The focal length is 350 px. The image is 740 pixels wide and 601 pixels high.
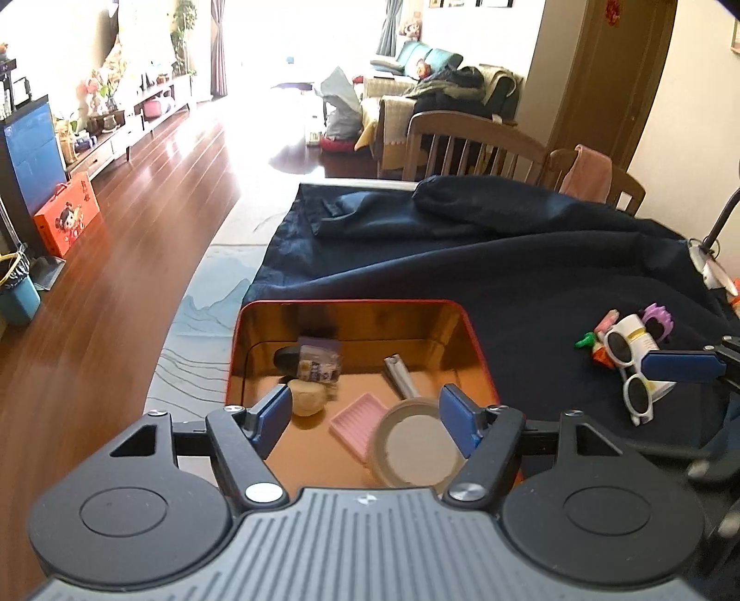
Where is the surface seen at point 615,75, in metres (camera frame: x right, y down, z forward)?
(1.707, -1.593, 1.479)

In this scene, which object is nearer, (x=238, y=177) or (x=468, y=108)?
(x=468, y=108)

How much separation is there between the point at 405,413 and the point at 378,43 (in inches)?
188.58

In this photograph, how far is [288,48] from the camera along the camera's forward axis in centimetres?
336.6

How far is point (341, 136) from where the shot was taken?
2244 millimetres

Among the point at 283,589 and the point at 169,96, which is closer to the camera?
the point at 283,589

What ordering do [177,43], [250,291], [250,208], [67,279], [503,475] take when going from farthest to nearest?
[177,43]
[67,279]
[250,208]
[250,291]
[503,475]

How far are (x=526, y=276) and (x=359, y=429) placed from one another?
28.1cm

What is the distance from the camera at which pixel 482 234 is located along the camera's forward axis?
0.461 meters

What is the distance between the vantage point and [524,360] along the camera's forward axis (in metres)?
0.328

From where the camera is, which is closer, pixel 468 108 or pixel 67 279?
pixel 67 279

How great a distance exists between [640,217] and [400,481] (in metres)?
1.334

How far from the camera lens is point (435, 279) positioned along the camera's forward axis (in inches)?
14.06

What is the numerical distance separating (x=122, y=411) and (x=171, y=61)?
12.465 ft

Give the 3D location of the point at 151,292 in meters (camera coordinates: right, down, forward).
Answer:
(-0.953, -0.074, 1.333)

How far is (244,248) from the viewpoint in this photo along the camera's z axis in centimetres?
40.4

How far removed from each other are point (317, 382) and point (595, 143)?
2667mm

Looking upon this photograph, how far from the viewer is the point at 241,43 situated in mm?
3159

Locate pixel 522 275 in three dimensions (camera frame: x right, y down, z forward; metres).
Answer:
(0.192, -0.041, 0.393)

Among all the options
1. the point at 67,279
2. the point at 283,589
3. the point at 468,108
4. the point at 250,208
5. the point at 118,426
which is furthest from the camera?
the point at 468,108

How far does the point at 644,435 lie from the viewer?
266mm

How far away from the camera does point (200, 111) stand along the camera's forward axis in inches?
127.89

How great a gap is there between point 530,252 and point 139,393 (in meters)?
1.222
